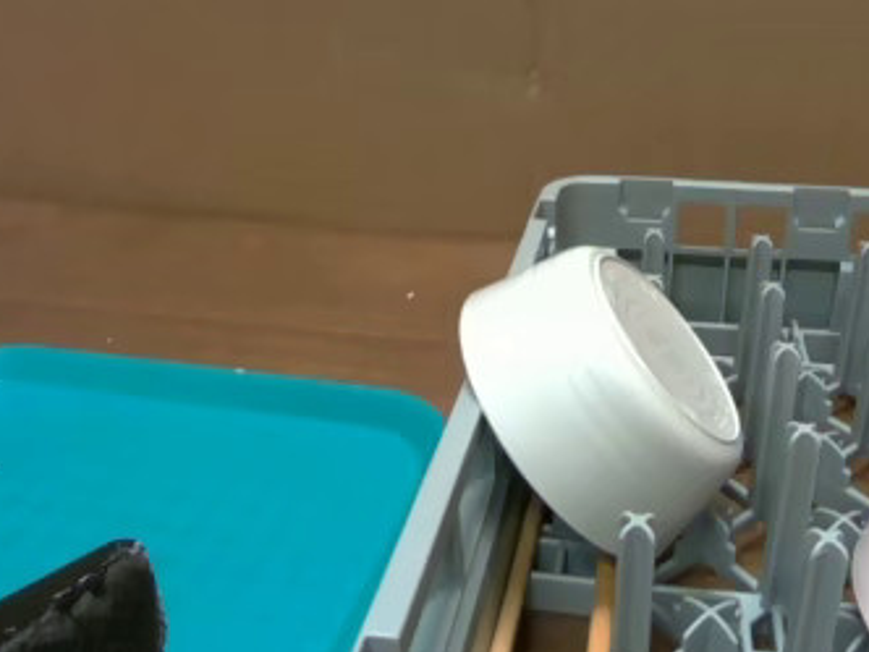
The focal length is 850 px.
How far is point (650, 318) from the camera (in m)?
0.312
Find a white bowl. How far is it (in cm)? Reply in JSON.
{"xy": [587, 362], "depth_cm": 27.0}
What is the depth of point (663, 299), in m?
0.344
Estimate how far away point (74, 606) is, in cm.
7.9
